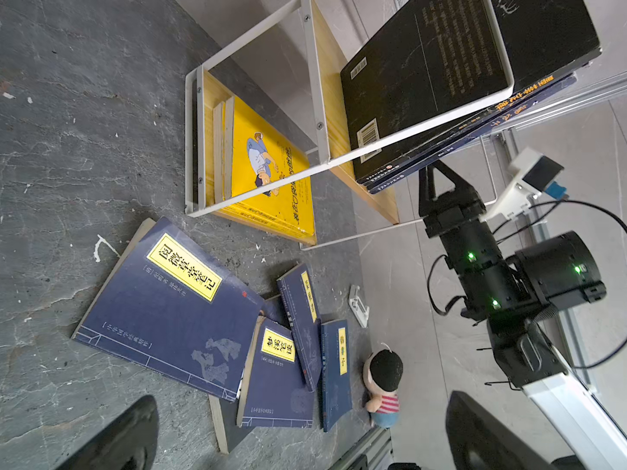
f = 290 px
Q: To crop this photo so the navy book at column 172, row 312 stays in but the black book at column 548, row 31 is cut off, which side should I trim from, left or right?
A: Right
Q: Tracing a straight line with your finger from the navy book at column 172, row 312 toward the black book at column 548, row 31, do you move right or left?
A: Right
Q: Rebuilding this photo as paper cutout layers, should the navy book at column 172, row 312 be placed behind the black book at column 548, row 31?
A: Yes
